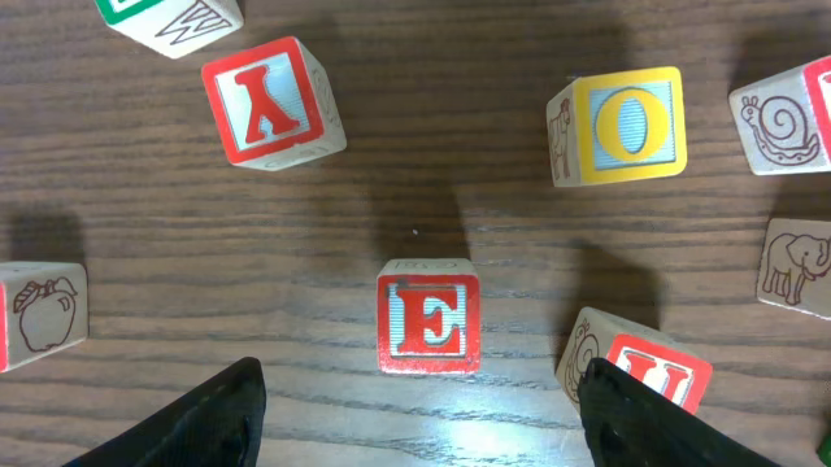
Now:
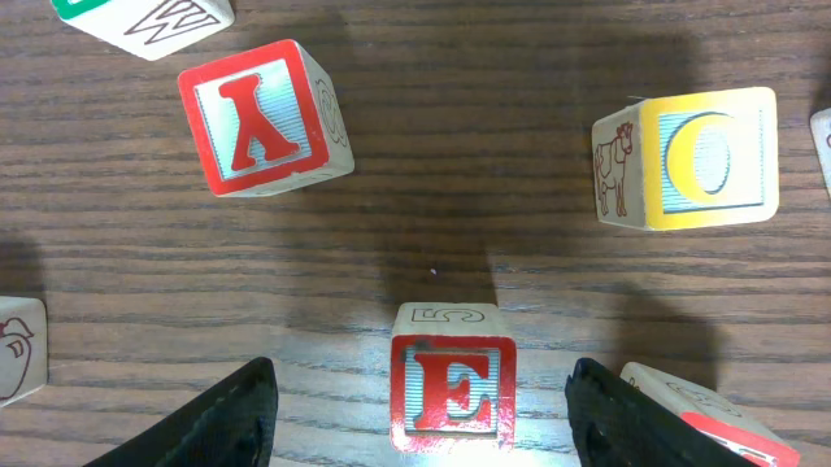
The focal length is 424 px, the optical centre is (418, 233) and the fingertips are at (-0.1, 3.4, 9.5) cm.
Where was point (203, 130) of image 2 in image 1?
[222, 111]
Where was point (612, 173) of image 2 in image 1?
[559, 142]
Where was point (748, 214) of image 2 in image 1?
[664, 169]
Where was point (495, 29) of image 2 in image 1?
[463, 26]
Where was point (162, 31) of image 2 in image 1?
[185, 33]
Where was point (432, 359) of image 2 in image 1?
[411, 294]
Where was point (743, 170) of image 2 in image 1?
[657, 134]
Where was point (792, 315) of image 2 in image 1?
[722, 264]
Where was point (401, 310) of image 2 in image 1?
[388, 264]
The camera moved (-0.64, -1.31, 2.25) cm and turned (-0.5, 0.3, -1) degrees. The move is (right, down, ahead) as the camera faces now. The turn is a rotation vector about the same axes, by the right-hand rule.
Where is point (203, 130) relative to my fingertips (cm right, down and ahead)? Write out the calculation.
In image 1: (222, 111)
Lens distortion: small
Corrected for the turn = (222, 111) rotated by (0.5, -0.3, 1) degrees = (221, 103)
Disparity in y = 103 - 130 = -27 px
Pixels from centre = 103 - 233 = -130 px
Depth = (focal length * move down - pixels from centre * move ahead) / disparity = (424 * (-1.31) - (-130) * 2.25) / (-27) = (-555.44 - (-292.5)) / (-27) = -262.94 / (-27) = 9.7 cm
Right of the camera = (x - centre x) * depth / focal length = (203 - 418) * 9.7 / 424 = -4.9 cm
Down from the camera = (y - centre y) * depth / focal length = (130 - 233) * 9.7 / 424 = -2.4 cm
Offset = (right, down, depth) - fingertips = (-4.9, -2.4, 9.7) - (-0.1, 3.4, 9.5) = (-4.8, -5.8, 0.2) cm
Is that point where the fingertips would close? no
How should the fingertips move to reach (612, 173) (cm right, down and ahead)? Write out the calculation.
In image 1: (559, 142)
Lens distortion: small
Corrected for the turn = (559, 142) rotated by (0.5, -0.3, 1) degrees = (558, 141)
Disparity in x = 558 - 612 = -54 px
Pixels from centre = 558 - 418 = 140 px
Depth = (focal length * move right - pixels from centre * move ahead) / disparity = (424 * (-0.64) - 140 * 2.25) / (-54) = (-271.36 - 315) / (-54) = -586.36 / (-54) = 10.9 cm
Right of the camera = (x - centre x) * depth / focal length = (612 - 418) * 10.9 / 424 = 5.0 cm
Down from the camera = (y - centre y) * depth / focal length = (173 - 233) * 10.9 / 424 = -1.5 cm
Offset = (right, down, depth) - fingertips = (5.0, -1.5, 10.9) - (-0.1, 3.4, 9.5) = (5.1, -4.9, 1.4) cm
Is that point where the fingertips would close? no
